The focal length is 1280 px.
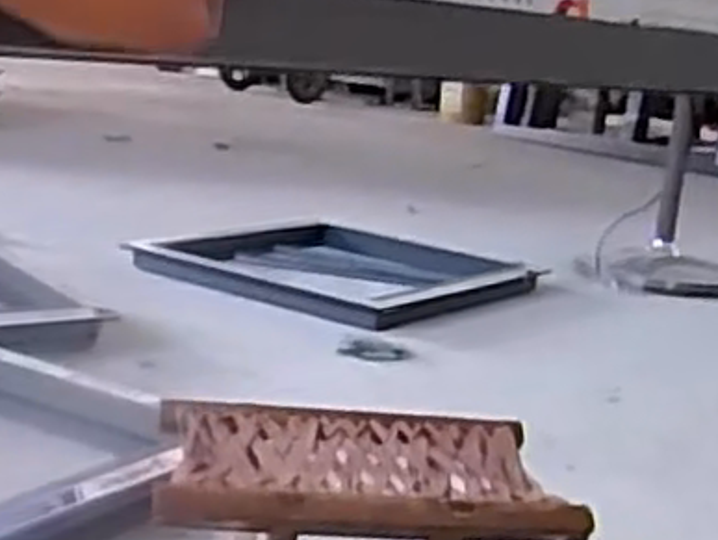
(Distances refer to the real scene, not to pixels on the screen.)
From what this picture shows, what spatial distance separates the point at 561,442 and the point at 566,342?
0.55 meters

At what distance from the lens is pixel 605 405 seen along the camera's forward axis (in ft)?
7.39

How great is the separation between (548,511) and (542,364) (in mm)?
1499

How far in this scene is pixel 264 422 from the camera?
3.573ft

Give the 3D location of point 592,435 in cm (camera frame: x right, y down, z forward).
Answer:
(38.4, 27.2, 211.1)

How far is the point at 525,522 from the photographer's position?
931mm

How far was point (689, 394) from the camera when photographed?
2347 millimetres

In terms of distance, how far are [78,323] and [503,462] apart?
4.111 feet

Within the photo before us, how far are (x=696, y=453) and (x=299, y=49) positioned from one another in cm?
174.9

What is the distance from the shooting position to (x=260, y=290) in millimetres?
2868

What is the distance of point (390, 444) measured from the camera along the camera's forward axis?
3.512 ft

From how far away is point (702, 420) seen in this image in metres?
2.23

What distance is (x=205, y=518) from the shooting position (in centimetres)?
90.1

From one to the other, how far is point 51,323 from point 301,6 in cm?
174.7

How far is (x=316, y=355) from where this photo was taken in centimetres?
238.5

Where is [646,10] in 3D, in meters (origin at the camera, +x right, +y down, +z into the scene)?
(0.131, -0.118, 0.604)

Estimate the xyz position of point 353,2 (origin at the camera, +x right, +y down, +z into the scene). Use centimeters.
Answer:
(-0.2, -9.6, 47.3)
